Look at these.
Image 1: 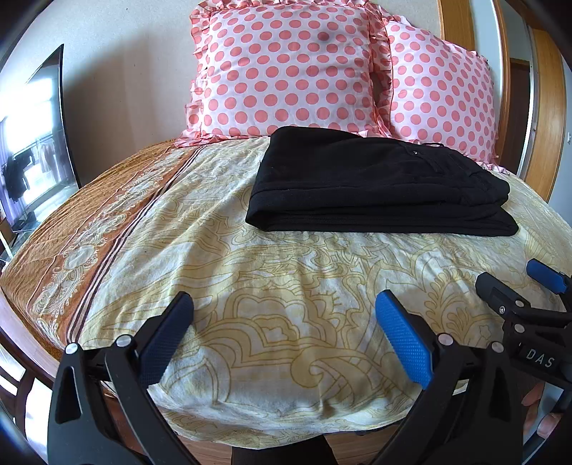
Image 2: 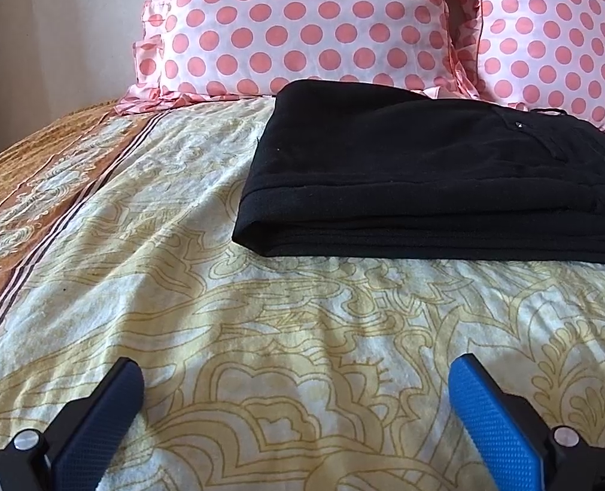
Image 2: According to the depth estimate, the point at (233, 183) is 23.6cm from the camera.
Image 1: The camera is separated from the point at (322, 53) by 37.9cm.
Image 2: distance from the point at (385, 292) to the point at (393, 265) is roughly 2.0cm
